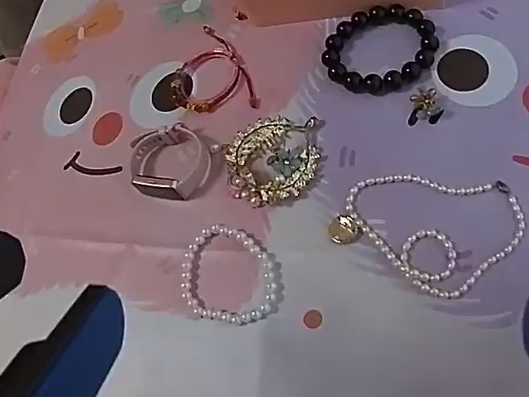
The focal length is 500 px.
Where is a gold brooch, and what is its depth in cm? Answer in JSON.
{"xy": [275, 161], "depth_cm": 36.4}
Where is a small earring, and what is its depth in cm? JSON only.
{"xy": [426, 105], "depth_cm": 35.6}
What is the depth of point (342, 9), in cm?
41.0
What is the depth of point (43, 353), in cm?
7.9
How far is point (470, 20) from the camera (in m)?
0.39
